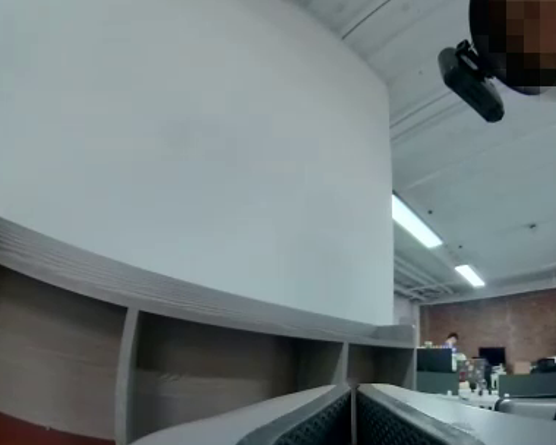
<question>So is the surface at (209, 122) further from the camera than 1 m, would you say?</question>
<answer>No</answer>
